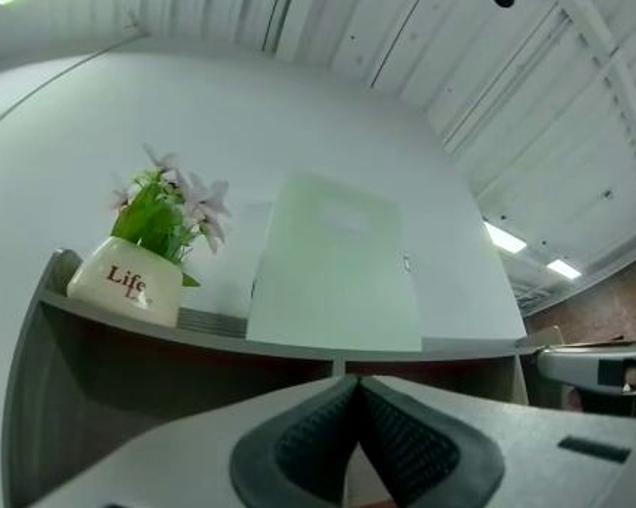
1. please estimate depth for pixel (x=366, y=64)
roughly 1.22 metres
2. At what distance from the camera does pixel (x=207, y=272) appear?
roughly 0.35 metres
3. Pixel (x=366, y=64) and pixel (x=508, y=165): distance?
roughly 1.58 metres
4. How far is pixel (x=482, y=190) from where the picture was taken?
roughly 1.89 metres
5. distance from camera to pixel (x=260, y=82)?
roughly 0.84 metres
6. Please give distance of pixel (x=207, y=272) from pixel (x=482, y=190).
roughly 2.49 metres
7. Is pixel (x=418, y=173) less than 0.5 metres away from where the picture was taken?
no
